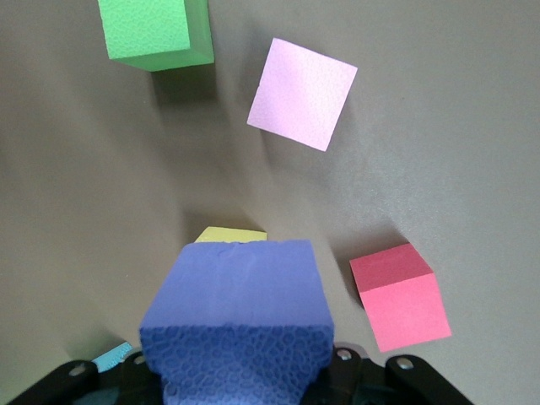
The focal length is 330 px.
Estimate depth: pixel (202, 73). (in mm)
282 mm
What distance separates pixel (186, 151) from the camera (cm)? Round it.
30 cm
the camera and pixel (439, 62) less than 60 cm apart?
yes
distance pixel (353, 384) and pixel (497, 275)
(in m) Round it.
0.28 m
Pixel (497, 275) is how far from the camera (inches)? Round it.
12 in
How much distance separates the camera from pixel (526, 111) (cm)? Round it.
27 cm
